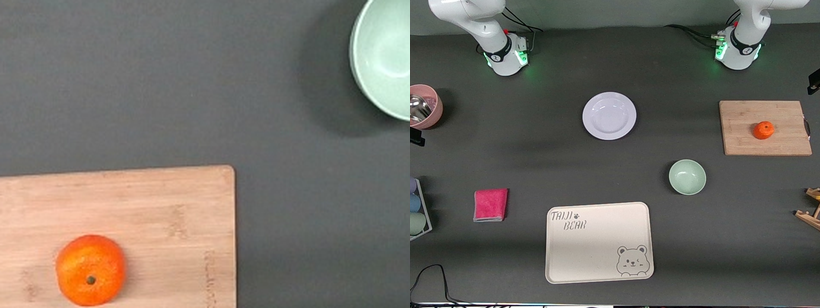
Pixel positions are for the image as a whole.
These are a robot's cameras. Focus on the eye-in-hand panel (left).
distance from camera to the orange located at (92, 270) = 52 centimeters
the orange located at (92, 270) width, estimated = 7 centimeters
